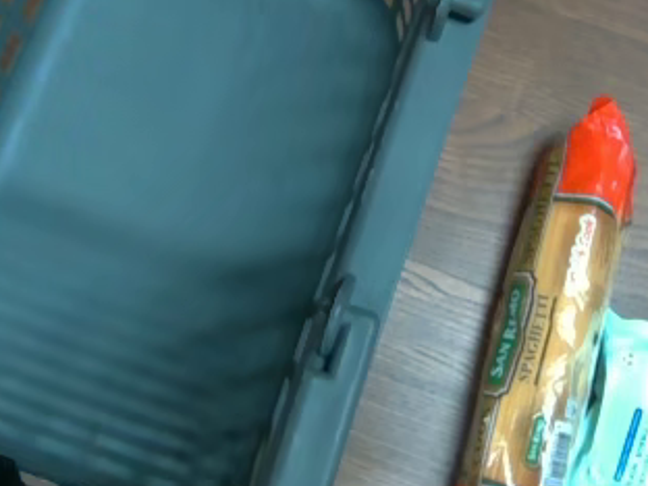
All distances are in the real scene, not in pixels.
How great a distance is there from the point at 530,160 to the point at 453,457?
209 mm

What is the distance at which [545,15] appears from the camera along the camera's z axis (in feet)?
1.585

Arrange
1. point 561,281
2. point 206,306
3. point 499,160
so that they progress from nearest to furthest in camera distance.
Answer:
point 561,281
point 206,306
point 499,160

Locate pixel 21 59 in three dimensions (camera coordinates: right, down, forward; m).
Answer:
(-0.195, -0.119, 0.453)

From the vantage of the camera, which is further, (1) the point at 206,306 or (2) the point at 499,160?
(2) the point at 499,160

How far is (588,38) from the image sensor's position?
0.479 m

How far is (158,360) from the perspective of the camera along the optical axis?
0.425 metres

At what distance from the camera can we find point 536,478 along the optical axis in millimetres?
370

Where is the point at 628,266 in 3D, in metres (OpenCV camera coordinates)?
(0.210, 0.016, 0.450)

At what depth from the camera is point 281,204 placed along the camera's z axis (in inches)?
17.29

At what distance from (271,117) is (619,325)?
263mm

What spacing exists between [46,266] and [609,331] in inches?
14.16

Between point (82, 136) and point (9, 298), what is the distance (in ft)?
0.369

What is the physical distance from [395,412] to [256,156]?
0.190 meters

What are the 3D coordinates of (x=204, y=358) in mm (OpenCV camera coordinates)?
(-73, 72, 425)

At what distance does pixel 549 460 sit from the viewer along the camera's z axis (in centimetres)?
37.3

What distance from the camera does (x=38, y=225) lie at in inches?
17.41

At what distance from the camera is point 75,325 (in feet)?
1.413

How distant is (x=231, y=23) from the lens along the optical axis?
0.462m

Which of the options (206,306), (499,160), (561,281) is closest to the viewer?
(561,281)

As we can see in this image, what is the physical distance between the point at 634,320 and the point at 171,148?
32.0 centimetres

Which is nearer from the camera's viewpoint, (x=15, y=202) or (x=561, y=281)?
(x=561, y=281)

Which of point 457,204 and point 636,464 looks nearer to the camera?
point 636,464
